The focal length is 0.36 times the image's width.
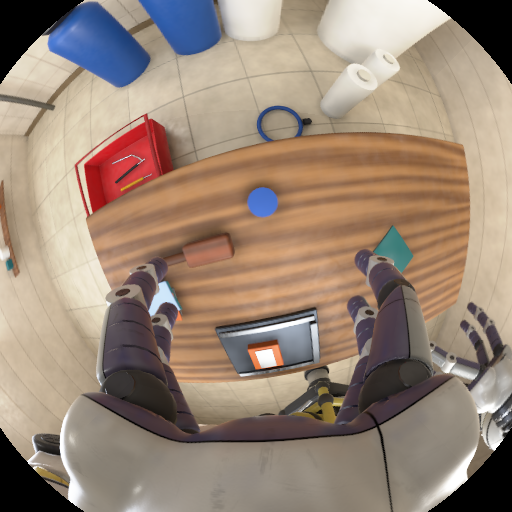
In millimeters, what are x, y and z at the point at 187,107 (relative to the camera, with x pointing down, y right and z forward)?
(-981, -452, 892)

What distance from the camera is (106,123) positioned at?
34.21 inches

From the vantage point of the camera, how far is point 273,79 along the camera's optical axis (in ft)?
2.72

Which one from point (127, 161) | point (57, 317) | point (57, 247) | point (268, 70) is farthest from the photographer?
point (57, 317)

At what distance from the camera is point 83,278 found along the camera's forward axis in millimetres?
1296

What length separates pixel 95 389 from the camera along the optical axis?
1422 millimetres

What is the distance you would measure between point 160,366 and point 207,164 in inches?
14.08

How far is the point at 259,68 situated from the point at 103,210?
1.30 metres

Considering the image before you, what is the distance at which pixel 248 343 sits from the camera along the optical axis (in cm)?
45.0

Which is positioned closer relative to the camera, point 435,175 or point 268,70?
point 435,175

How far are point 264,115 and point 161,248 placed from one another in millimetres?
1046

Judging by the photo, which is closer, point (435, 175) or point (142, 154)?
point (435, 175)

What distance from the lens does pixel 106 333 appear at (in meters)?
0.06

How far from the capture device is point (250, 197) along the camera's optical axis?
0.33 m

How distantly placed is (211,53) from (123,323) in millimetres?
1658

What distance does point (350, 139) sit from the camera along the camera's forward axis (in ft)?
1.01

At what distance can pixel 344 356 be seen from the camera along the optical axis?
0.49m

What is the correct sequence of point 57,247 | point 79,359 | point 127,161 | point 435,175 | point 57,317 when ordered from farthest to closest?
point 79,359 → point 57,317 → point 57,247 → point 127,161 → point 435,175

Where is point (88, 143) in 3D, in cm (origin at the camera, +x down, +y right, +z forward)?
(-95.9, -142.8, 90.6)

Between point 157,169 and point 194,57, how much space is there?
100.0 cm

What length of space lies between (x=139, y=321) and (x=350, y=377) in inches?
95.82

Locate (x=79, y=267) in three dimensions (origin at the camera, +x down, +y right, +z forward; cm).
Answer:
(11.5, -176.6, 126.0)

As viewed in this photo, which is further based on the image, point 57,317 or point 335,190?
point 57,317
